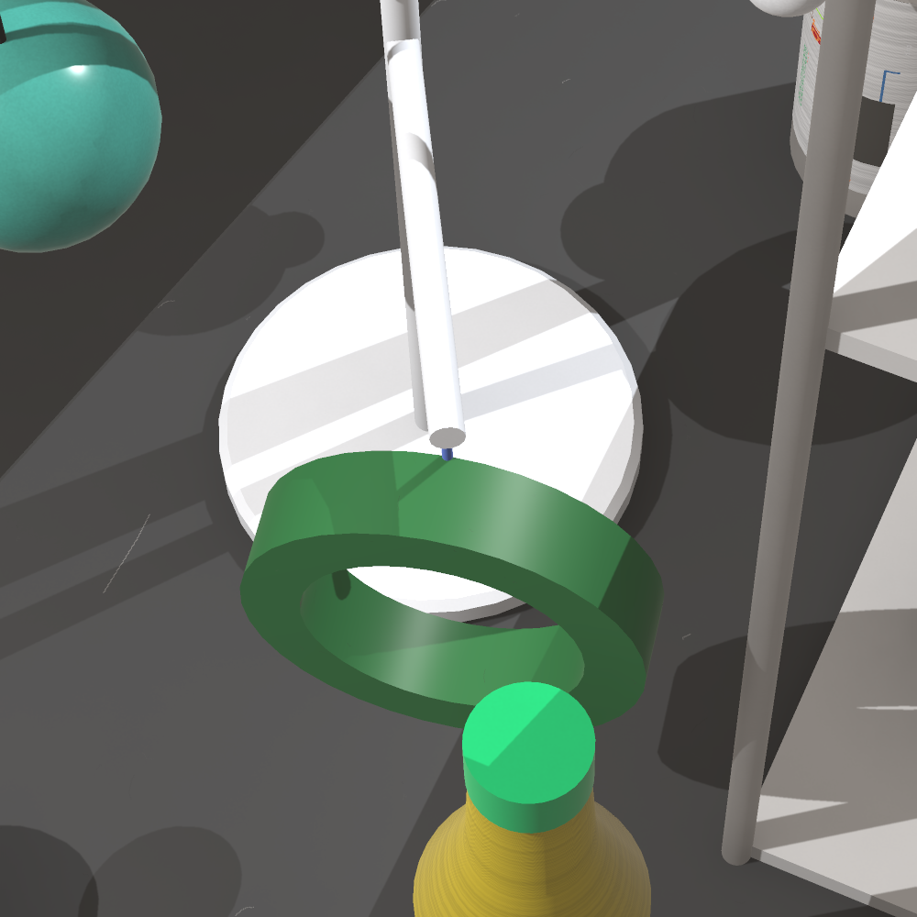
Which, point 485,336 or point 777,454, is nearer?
point 777,454

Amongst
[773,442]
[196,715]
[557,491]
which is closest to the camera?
[773,442]

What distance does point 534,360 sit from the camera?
98.2cm

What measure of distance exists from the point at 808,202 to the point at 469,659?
25.0 cm

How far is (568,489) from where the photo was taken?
0.96 meters

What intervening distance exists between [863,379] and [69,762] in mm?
287

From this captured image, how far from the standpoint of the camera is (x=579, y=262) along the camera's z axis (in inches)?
40.02

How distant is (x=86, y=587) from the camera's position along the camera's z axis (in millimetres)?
961

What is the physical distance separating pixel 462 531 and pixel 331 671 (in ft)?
0.31

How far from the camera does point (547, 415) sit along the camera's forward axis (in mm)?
971

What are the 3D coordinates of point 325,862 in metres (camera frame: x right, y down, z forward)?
(-0.040, 0.122, 0.912)

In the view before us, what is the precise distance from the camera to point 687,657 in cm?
94.3

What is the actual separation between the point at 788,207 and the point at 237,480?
21.4cm

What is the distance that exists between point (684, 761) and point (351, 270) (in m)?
0.20

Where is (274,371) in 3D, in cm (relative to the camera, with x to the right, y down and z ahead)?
(-6.0, -2.8, 98.2)

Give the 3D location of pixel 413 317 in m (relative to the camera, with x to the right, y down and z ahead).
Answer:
(-0.014, -0.043, 0.911)

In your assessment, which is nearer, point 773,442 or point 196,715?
point 773,442

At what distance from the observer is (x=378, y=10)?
2.07m

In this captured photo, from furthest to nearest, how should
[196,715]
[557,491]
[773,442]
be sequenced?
[196,715] → [557,491] → [773,442]

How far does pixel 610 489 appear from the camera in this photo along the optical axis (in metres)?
0.96

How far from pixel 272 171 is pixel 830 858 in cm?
117.2

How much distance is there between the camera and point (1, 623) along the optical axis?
956 mm
